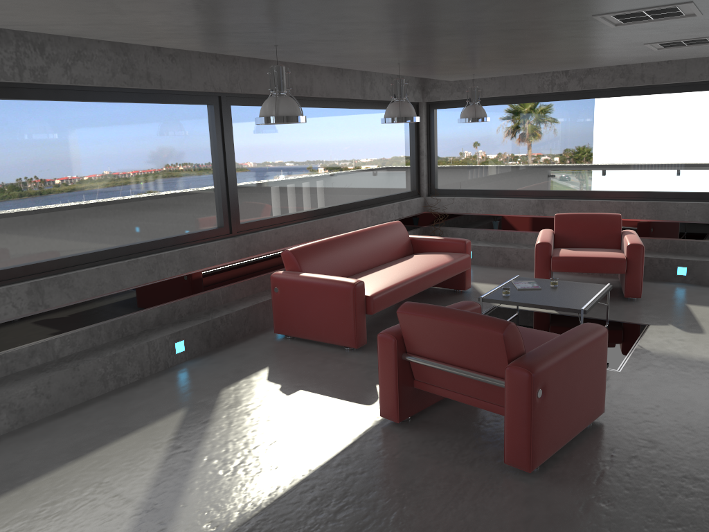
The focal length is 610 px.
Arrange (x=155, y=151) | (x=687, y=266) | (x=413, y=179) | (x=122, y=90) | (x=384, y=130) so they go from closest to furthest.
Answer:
(x=122, y=90) → (x=155, y=151) → (x=687, y=266) → (x=384, y=130) → (x=413, y=179)

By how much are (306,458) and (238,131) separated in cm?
397

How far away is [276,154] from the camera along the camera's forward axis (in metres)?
7.16

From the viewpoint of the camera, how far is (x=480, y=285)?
800cm

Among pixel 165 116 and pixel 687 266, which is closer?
pixel 165 116

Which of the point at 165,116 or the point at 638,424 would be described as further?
the point at 165,116

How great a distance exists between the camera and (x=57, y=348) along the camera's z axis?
497 centimetres

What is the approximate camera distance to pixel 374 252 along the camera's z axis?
718 centimetres

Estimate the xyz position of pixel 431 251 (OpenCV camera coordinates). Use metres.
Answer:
(0.97, -0.18, 7.79)

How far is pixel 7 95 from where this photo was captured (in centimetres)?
458

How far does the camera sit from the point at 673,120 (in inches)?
312

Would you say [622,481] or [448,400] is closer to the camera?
[622,481]

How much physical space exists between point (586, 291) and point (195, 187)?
3.98m

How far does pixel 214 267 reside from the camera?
631cm

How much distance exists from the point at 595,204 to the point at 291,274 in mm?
4758

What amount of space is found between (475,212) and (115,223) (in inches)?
225

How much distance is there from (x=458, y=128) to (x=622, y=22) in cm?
546

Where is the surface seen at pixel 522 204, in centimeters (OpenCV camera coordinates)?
(248, -92, 907)

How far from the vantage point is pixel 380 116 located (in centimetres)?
894

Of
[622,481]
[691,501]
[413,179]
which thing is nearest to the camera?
[691,501]

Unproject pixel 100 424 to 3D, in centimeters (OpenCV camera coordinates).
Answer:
(-183, 115, 443)

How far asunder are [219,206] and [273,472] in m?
3.48

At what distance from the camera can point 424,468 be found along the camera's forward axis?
3.67 m
